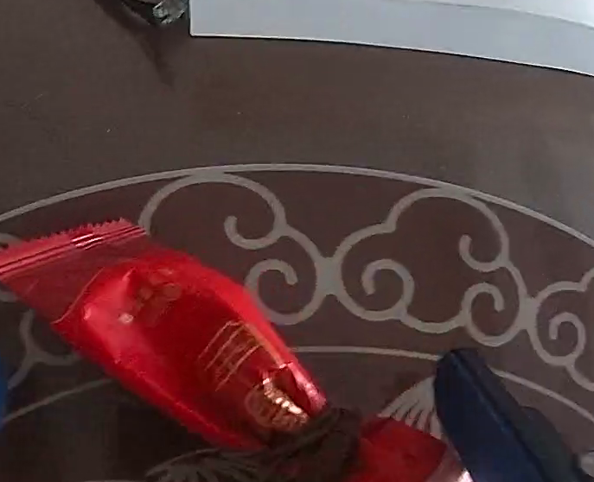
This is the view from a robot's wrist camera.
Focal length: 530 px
<question>Estimate the distance that separates point column 448, row 137 and point column 2, row 466. In centimetres, please. Just the number.</question>
<answer>14.6</answer>
<question>distance from camera to point column 411, row 277, in centimetres? Just the number.</question>
<answer>13.2</answer>
<question>Work out how far point column 224, row 21 is from the camera's viewpoint. In centimetres, please. Just the number.</question>
<answer>14.3</answer>
<question>Find the depth of point column 544, row 438. In centimetres, please. Just the number.</question>
<answer>8.1</answer>
<question>I'm trying to figure out if point column 580, row 186 or point column 2, row 466 is closer to the camera. Which?</question>
<answer>point column 2, row 466</answer>
<question>Range to point column 448, row 137, in centimetres? Just the number.</question>
<answer>15.2</answer>
<question>Depth reading at point column 465, row 287, in centimetres? Just the number.</question>
<answer>13.4</answer>
